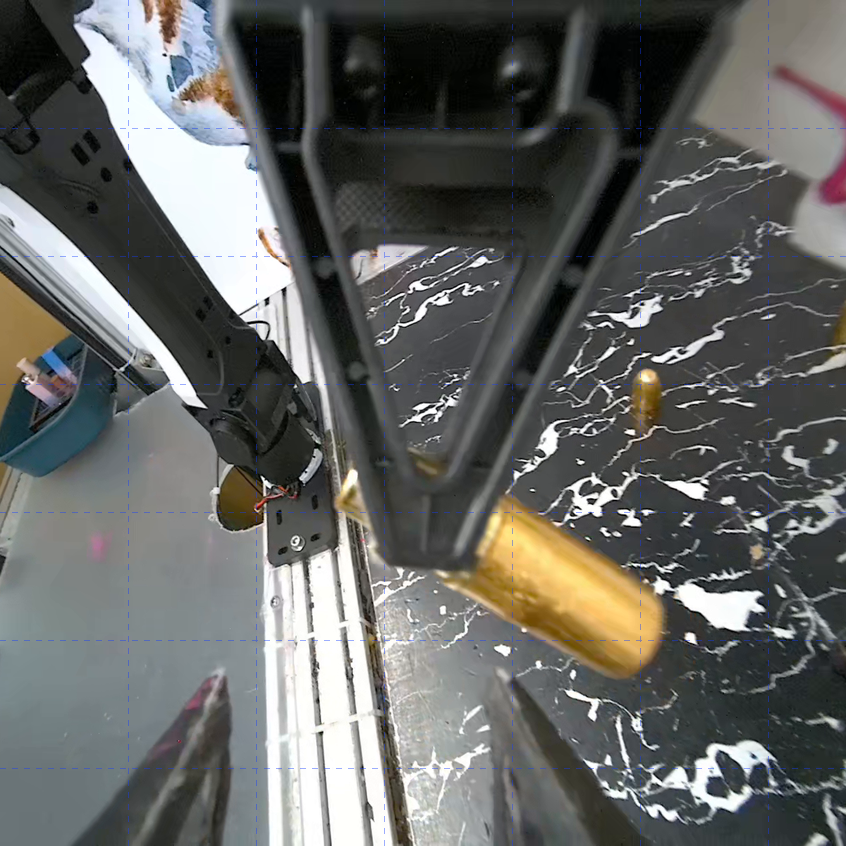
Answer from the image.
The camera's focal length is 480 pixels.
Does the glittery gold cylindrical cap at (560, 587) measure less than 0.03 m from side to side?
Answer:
yes
